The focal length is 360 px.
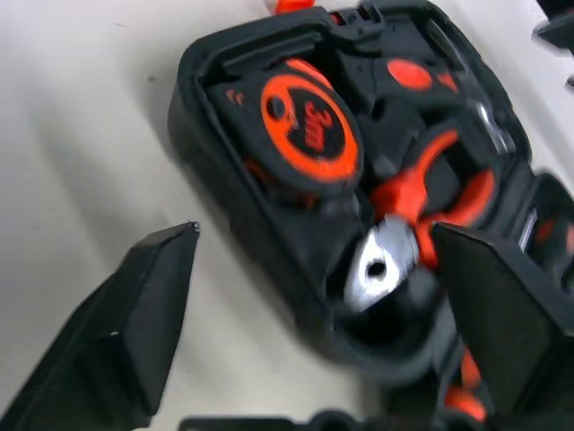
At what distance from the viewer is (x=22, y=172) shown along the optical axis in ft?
0.34

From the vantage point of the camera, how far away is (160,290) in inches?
2.94

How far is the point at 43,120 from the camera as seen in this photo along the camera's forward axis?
0.362 feet

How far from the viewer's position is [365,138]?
16.1 cm

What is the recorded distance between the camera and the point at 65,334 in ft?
0.20

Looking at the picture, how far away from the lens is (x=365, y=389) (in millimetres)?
137

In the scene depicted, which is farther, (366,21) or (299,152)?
(366,21)

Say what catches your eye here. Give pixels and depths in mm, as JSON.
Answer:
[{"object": "tape measure", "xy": [309, 126], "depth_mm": 139}]

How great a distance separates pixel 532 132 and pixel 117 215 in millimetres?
336

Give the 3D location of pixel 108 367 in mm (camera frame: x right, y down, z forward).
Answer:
(-31, 26, 61)

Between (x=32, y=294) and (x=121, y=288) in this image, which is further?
(x=32, y=294)

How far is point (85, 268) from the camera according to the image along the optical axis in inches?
4.09

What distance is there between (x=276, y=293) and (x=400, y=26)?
0.18 metres

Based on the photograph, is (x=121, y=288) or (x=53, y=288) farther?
(x=53, y=288)

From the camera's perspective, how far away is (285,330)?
0.13 meters

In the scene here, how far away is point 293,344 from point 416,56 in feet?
0.59

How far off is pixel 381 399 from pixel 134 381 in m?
0.11

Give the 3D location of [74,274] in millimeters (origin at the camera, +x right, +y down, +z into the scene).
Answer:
(-61, 17, 102)
